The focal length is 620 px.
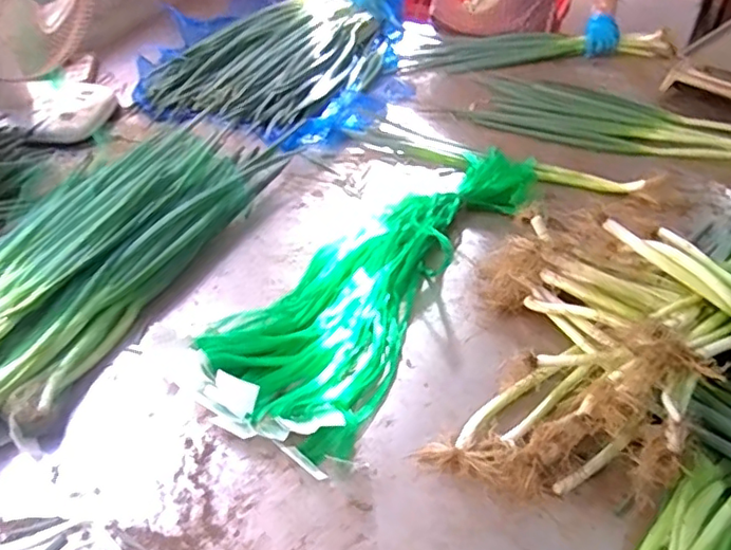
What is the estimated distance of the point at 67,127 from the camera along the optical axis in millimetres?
1281

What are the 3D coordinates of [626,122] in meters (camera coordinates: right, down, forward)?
(0.550, -0.321, 1.312)

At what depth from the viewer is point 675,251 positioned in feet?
2.635

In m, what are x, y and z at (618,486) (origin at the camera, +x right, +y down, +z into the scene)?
(0.300, 0.250, 0.738)

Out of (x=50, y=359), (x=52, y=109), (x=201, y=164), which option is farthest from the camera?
(x=52, y=109)

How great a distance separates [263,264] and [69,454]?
0.401 m

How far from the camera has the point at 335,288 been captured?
0.959 metres

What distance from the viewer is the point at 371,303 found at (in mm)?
928

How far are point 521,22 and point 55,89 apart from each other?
1128 millimetres

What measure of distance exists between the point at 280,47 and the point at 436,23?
46.8cm

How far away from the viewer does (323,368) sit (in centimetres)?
85.1

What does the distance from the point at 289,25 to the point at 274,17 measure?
5.9 centimetres

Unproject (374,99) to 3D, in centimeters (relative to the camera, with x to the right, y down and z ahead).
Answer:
(2.0, -39.1, 139.6)

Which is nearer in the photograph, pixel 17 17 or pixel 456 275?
pixel 456 275

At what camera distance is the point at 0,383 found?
31.08 inches

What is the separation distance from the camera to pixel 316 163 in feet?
4.042

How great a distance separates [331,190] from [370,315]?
35.3cm

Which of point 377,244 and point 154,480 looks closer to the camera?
point 154,480

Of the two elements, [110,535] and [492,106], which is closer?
[110,535]

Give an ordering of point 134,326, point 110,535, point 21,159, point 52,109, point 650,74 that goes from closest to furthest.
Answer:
point 110,535
point 134,326
point 21,159
point 52,109
point 650,74

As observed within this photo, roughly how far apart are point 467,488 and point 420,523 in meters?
0.070

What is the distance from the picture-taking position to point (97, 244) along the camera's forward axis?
36.49 inches

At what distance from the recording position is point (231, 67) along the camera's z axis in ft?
4.586
